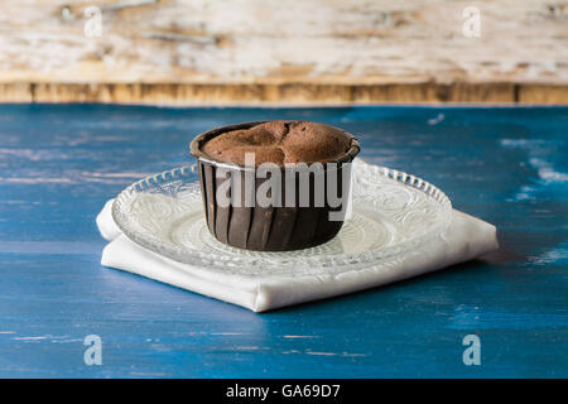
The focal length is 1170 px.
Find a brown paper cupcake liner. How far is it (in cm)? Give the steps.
Position in the image: (269, 217)
Endpoints: (202, 192), (342, 221)
Size in pixels = √((342 - 202)² + (221 - 192)²) = 143 px
Actual size ≈ 6.0 cm
Depth = focal length · actual size / size in pixels = 1170 · 6.0 / 143 = 49.1 cm
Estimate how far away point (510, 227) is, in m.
0.547
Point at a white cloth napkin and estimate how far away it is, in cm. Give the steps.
Position in the image: (298, 287)
Endpoints: (105, 264), (495, 249)
Size in pixels = √((495 - 105)² + (264 - 249)²) = 390 px
Actual size ≈ 16.1 cm
Depth = focal length · actual size / size in pixels = 1170 · 16.1 / 390 = 48.3 cm
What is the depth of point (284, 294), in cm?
46.1
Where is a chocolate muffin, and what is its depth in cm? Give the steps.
Position in the image: (295, 176)
Endpoints: (201, 187), (349, 178)
Size in pixels = √((349 - 201)² + (187 - 178)²) = 148 px
Actual size ≈ 6.2 cm
Depth = focal length · actual size / size in pixels = 1170 · 6.2 / 148 = 49.0 cm
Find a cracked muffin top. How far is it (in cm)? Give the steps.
Position in the image: (279, 143)
Endpoints: (201, 147), (352, 138)
Size in pixels = √((352 - 201)² + (147 - 138)²) = 151 px
Actual size ≈ 6.6 cm
Depth = focal length · actual size / size in pixels = 1170 · 6.6 / 151 = 51.1 cm
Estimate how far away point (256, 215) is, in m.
0.484
